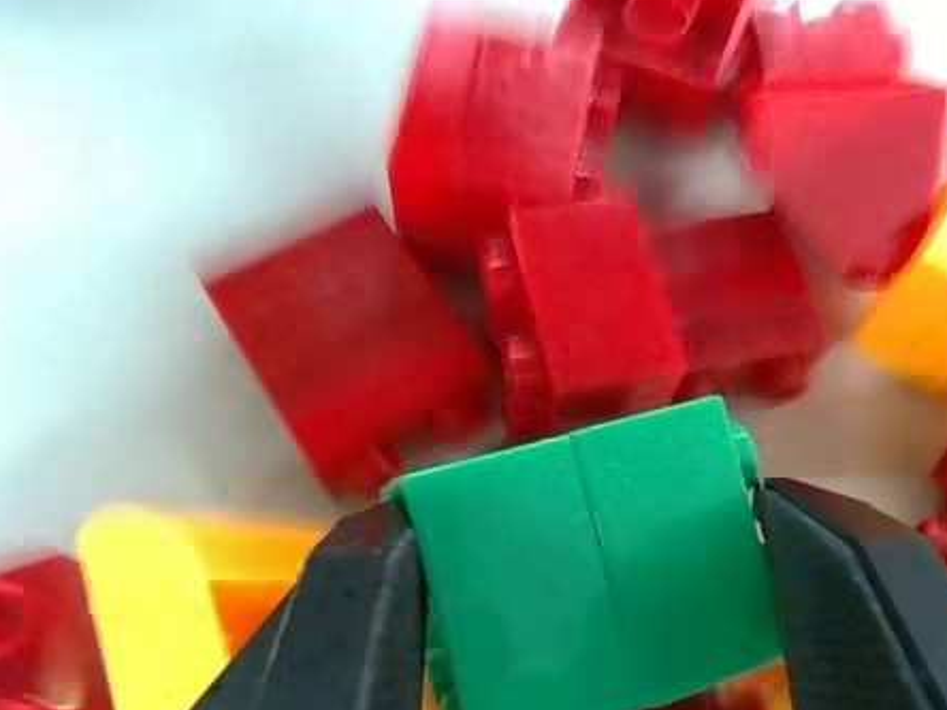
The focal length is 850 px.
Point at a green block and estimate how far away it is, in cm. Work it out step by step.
Position in the image: (587, 572)
Endpoints: (430, 625), (762, 539)
Apparent span = sqrt((762 - 430)^2 + (625 - 539)^2) = 343 px
Real span: about 3.8 cm
Depth = focal length * real span / apparent span = 850 * 3.8 / 343 = 9.4 cm
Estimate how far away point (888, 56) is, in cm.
14.4
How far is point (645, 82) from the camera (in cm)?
14.4
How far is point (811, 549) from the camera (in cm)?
8.2
